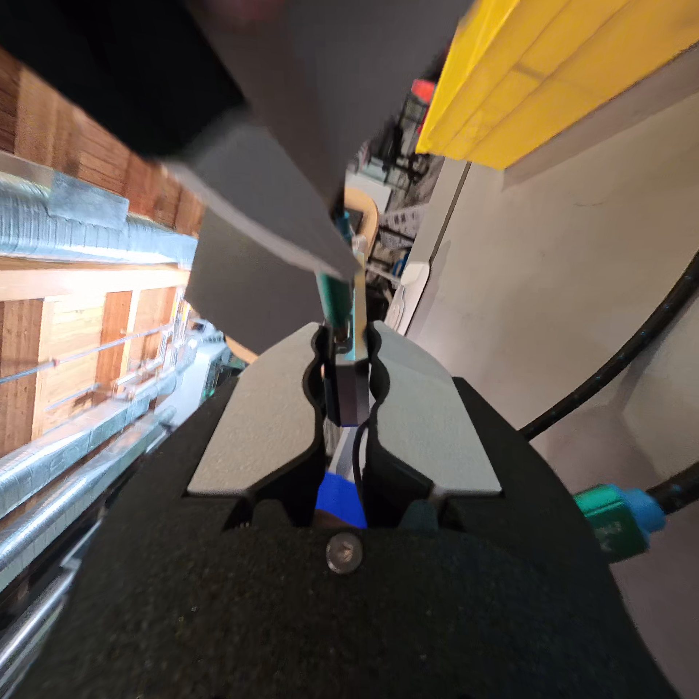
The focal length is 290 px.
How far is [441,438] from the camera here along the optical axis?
0.241 ft

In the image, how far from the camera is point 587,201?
203 mm

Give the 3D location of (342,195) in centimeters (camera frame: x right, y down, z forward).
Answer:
(-0.2, -4.3, 8.2)

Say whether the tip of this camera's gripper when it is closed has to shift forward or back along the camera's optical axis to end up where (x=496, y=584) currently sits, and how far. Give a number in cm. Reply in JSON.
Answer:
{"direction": "back", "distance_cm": 9.8}

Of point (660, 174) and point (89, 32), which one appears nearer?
point (89, 32)

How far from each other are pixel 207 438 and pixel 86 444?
445.6 cm

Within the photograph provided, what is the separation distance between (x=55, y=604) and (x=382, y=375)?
18.673 ft

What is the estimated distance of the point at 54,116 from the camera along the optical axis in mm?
2272

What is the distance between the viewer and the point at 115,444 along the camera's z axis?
419.3cm

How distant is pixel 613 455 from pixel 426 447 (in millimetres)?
129

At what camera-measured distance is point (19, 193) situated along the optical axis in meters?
1.647

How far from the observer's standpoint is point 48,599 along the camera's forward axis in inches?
135.85

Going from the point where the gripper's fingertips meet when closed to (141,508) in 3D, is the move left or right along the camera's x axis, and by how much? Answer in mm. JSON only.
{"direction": "left", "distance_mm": 41}

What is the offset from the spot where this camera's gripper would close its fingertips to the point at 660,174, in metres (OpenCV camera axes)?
(0.170, -0.085, 0.016)

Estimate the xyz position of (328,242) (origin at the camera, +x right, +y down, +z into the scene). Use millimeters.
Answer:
(-5, -24, 67)

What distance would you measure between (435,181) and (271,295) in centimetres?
348.2

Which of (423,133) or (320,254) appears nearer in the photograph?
(320,254)

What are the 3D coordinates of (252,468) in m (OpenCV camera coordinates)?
(-0.022, 0.027, 0.067)

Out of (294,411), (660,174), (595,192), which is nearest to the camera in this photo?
(294,411)

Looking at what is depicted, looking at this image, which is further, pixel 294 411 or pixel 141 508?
pixel 294 411

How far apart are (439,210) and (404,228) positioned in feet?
6.415

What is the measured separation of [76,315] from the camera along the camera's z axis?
340.4 cm

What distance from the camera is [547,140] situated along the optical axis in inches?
10.57

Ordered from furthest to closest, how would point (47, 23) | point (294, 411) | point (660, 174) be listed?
point (660, 174)
point (294, 411)
point (47, 23)

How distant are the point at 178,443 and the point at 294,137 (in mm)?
71

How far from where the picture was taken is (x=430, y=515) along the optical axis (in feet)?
0.188

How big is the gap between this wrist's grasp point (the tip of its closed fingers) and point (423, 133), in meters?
0.307
